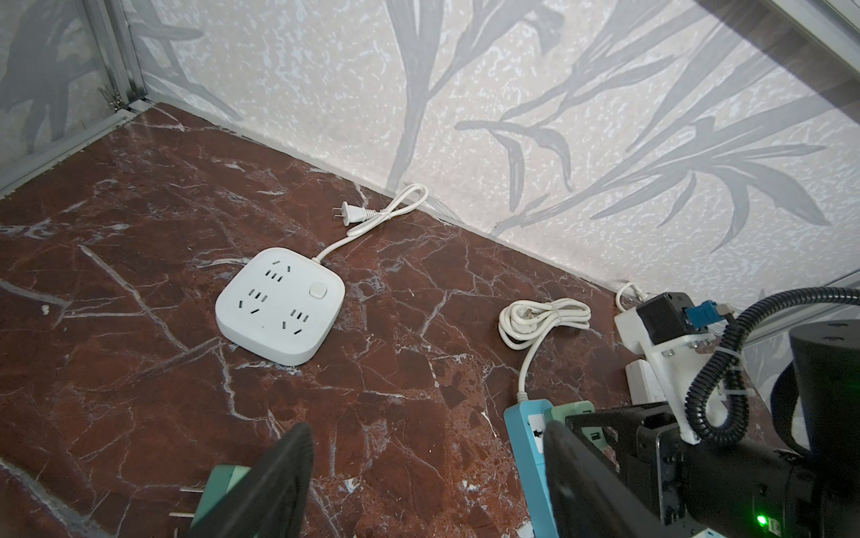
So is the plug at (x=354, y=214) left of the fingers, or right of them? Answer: Left
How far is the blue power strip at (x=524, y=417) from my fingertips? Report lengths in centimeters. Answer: 26.8 centimetres
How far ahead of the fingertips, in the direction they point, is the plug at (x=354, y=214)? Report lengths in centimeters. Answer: 34.1 centimetres
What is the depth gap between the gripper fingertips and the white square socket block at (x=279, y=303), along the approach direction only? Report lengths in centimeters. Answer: 18.5 centimetres
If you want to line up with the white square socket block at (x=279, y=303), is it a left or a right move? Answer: Left
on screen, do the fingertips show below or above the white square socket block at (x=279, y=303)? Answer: Below
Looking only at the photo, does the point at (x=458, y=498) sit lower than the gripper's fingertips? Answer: Yes
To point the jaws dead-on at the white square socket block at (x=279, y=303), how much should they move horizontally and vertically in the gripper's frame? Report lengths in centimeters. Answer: 14.1 centimetres to the left, then 7.1 centimetres down
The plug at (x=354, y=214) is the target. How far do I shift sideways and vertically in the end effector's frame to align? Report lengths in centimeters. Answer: 9.7 centimetres to the left, then 3.7 centimetres down
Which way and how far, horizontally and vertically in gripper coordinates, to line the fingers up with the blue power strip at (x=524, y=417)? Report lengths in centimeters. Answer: 10.5 centimetres to the right, then 18.9 centimetres down
